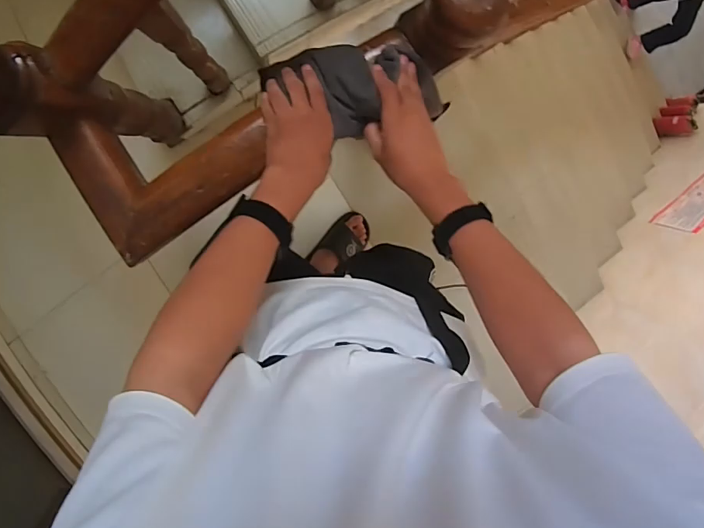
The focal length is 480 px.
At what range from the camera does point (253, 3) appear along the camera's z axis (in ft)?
2.967

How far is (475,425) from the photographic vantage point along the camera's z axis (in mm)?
333

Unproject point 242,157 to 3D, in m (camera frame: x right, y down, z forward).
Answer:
(-0.129, -0.126, 0.545)

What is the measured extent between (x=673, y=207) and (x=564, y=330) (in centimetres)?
210.3

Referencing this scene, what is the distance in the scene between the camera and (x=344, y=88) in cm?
51.5

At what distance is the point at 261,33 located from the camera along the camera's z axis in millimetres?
901

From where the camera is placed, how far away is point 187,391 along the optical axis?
31.2cm

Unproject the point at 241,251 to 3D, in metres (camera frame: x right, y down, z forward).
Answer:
(-0.094, -0.010, 0.398)

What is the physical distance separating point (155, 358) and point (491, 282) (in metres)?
0.303

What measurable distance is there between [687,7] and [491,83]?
1.856 metres

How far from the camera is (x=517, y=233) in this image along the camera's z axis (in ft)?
5.155

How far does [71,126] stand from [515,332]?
1.846 feet

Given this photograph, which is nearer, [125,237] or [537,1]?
[125,237]

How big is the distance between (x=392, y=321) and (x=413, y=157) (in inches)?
7.06

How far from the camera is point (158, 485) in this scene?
23.5 cm

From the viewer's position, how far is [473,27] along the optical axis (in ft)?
1.443

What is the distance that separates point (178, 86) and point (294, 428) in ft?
3.200

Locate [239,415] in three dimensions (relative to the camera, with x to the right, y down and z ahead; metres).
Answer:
(-0.077, 0.105, 0.310)

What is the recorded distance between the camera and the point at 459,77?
60.06 inches
